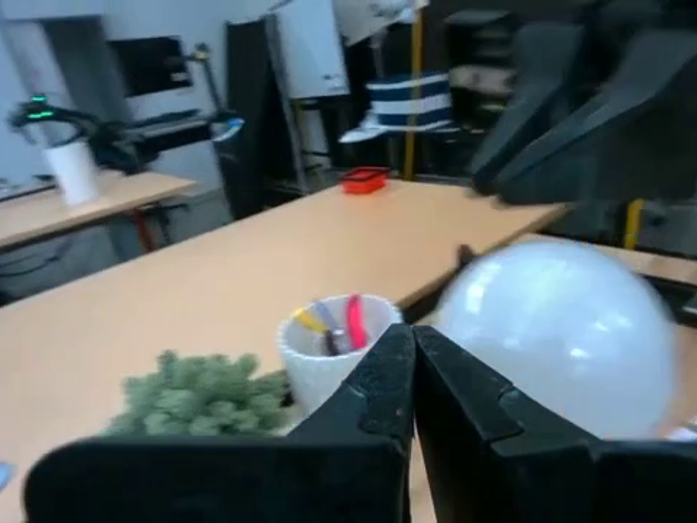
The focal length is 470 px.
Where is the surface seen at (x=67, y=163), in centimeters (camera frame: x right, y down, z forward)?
(-125.2, -43.7, 211.3)

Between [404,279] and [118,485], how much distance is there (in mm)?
799

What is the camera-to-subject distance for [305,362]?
1.389 feet

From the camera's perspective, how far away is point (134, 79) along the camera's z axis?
279.9 cm

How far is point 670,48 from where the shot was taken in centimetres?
16.5

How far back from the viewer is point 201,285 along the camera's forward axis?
957 mm

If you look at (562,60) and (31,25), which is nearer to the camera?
(562,60)

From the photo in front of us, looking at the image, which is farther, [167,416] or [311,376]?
[311,376]

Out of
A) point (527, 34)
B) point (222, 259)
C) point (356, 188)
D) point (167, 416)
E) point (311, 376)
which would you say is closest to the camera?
point (527, 34)

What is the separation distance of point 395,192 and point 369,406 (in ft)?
4.50

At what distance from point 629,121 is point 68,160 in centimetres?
240.0

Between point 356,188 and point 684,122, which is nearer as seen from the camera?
point 684,122

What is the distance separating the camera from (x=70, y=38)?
3625 millimetres

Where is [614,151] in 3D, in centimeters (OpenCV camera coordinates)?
(9.7, -4.0, 16.8)

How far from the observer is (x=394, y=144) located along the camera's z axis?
260.0 cm

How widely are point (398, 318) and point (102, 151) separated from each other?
3.09 metres

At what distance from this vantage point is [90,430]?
57.7 centimetres

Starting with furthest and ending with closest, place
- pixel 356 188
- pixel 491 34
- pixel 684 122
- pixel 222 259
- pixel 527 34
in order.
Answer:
pixel 356 188 > pixel 222 259 > pixel 491 34 > pixel 527 34 > pixel 684 122

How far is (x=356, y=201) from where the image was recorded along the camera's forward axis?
54.94 inches

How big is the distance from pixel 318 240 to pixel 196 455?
1.08 metres

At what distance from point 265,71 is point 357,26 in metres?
0.77

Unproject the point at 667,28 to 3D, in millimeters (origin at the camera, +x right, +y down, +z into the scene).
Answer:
(120, -88, 173)

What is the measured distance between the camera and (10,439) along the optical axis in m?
0.58
